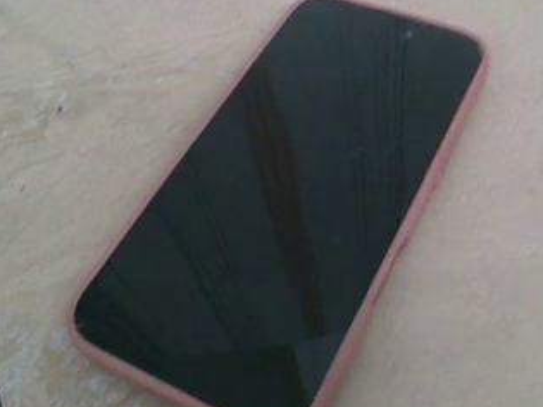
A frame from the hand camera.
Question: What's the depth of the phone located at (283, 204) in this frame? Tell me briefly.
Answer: Looks like 0.196 m.

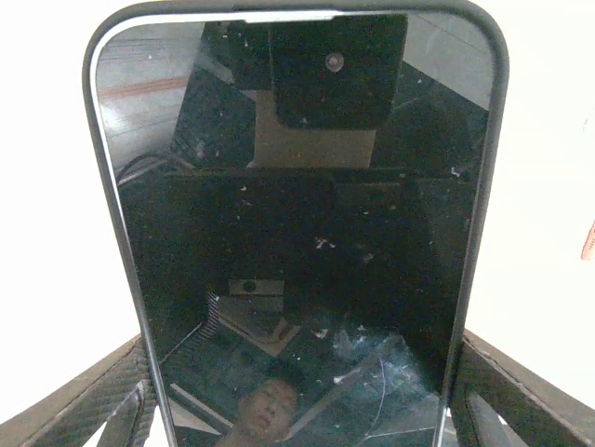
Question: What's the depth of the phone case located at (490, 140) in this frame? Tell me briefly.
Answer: Looks like 0.074 m.

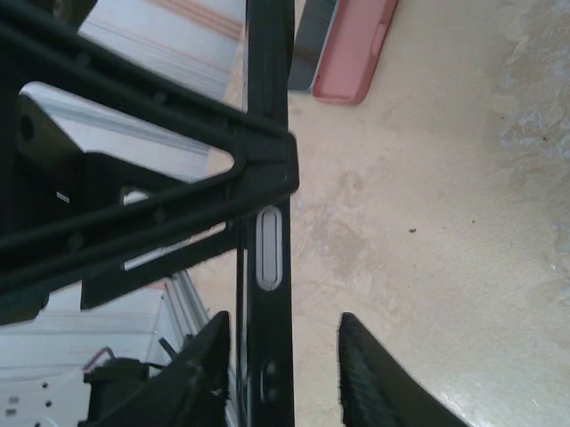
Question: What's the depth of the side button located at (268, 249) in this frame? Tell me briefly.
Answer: Looks like 0.085 m.

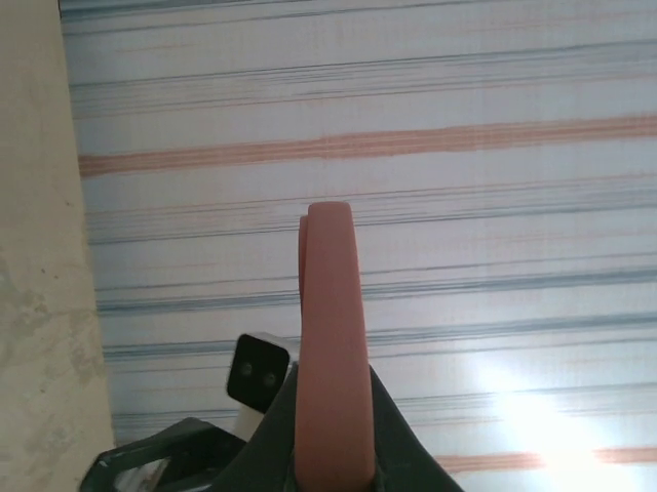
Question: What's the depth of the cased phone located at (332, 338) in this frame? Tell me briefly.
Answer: Looks like 0.074 m.

